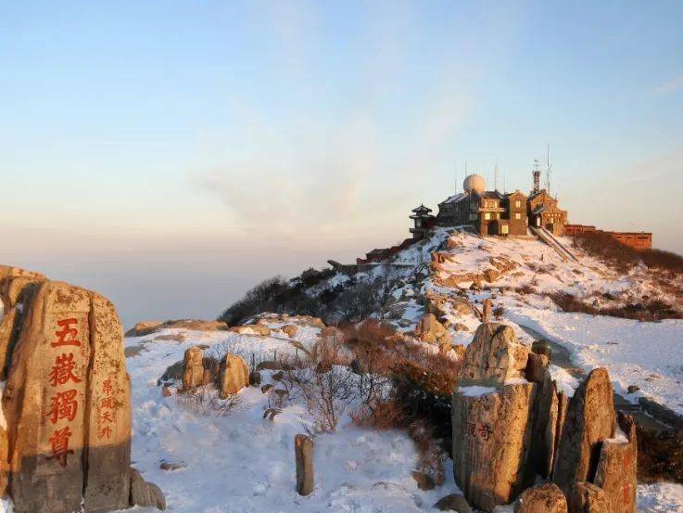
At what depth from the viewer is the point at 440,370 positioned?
48.3 feet

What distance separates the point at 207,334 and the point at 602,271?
123 ft

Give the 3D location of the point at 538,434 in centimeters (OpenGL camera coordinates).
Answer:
(305, -276, -951)

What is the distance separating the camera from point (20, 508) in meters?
6.65

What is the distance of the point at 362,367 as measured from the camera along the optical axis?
45.1 ft

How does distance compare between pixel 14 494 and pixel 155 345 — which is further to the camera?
pixel 155 345

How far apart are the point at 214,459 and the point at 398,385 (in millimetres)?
3932

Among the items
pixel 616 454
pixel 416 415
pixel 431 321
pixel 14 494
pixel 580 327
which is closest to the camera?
pixel 14 494

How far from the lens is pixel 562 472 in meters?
8.62

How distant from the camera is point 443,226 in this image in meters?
58.2

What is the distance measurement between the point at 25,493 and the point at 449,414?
24.7 feet

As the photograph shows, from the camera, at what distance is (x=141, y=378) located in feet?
45.9

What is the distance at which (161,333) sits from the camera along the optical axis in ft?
62.0

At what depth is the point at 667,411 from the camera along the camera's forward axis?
50.5 feet

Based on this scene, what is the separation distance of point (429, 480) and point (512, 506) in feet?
4.21

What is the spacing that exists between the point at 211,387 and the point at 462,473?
5871 mm

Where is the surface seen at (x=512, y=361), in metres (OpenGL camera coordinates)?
(2.58, -1.60, -9.31)

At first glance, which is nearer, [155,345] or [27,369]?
[27,369]

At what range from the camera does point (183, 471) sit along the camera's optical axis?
9698 millimetres

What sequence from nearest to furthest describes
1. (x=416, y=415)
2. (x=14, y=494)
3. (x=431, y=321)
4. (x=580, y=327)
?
(x=14, y=494), (x=416, y=415), (x=431, y=321), (x=580, y=327)

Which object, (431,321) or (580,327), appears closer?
(431,321)

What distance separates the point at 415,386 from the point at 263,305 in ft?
103

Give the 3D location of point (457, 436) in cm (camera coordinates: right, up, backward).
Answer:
(181, -283, -956)
